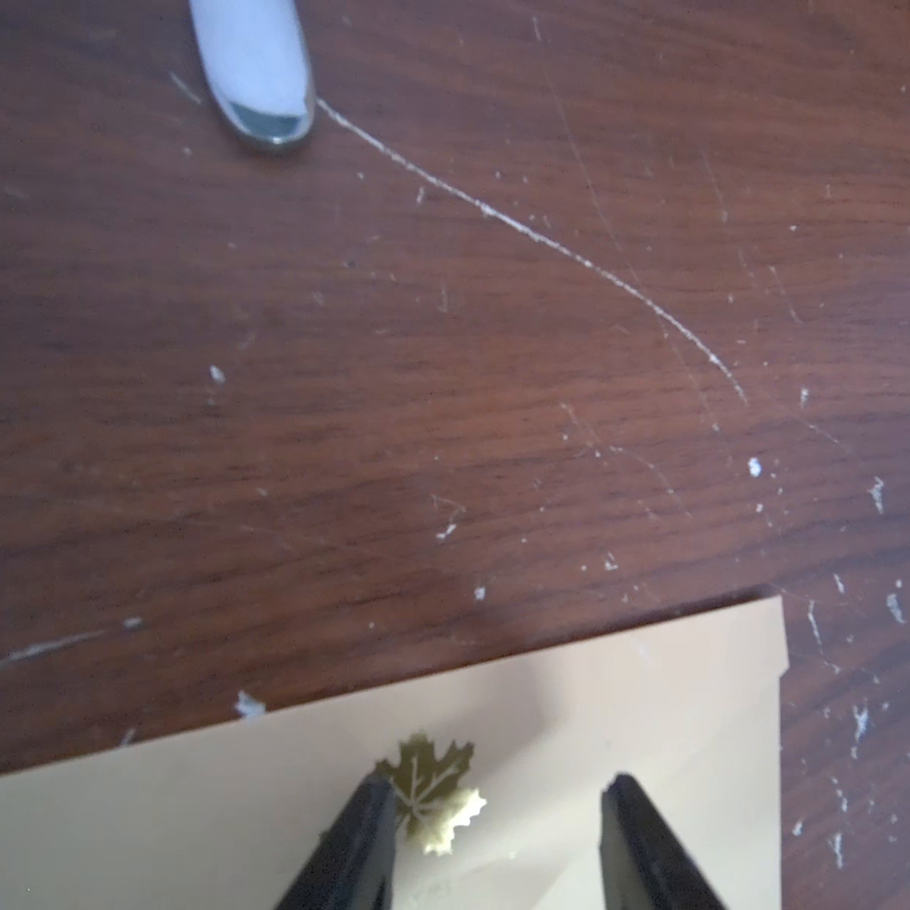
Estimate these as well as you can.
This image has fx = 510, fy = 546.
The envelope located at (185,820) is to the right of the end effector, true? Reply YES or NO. NO
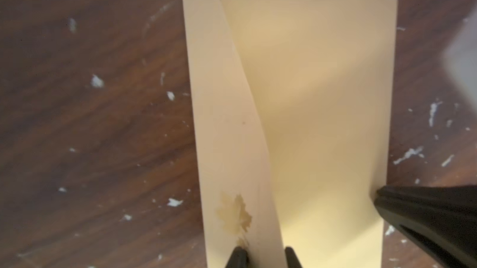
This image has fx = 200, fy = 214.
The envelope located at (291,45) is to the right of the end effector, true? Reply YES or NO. YES
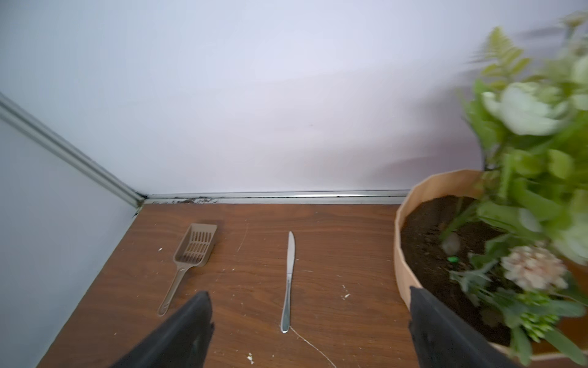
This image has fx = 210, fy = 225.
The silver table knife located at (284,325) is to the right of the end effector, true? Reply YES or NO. NO
